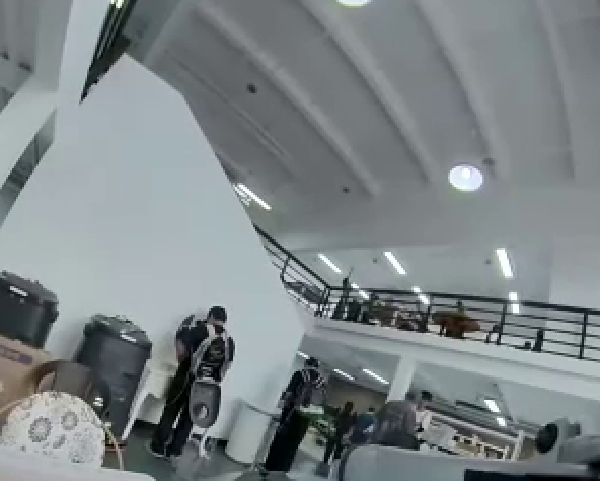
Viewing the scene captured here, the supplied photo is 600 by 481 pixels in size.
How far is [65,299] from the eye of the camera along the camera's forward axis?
2251mm

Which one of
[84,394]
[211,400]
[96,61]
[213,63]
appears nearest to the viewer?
[84,394]

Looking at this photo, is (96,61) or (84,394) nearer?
(84,394)

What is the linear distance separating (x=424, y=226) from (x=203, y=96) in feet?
17.225

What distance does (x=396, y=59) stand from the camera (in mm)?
4937

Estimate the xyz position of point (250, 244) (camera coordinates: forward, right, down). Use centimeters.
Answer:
(381.4, -61.0, 3.9)

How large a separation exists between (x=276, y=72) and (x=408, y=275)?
219.17 inches

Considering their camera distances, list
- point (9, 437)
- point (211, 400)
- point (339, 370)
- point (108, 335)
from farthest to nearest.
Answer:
point (339, 370) > point (211, 400) > point (108, 335) > point (9, 437)

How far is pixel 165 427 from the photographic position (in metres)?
2.205

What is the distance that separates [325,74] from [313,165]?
2.101 metres

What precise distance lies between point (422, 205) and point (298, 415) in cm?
517.0

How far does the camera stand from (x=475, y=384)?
5024 millimetres

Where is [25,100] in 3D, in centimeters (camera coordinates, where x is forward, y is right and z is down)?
(159.4, -175.1, -107.7)

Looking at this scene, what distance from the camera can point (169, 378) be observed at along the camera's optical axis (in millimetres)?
2528

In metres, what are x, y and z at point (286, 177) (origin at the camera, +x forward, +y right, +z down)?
(7.682, -0.304, -1.538)

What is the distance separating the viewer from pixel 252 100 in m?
6.213

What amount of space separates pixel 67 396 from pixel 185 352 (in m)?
1.840

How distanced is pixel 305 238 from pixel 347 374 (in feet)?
11.519

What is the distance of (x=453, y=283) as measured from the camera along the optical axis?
24.808 feet

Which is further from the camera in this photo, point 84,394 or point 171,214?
point 171,214

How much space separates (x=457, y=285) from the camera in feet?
24.735

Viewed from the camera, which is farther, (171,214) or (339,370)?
(339,370)

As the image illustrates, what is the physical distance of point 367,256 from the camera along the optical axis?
7914 mm
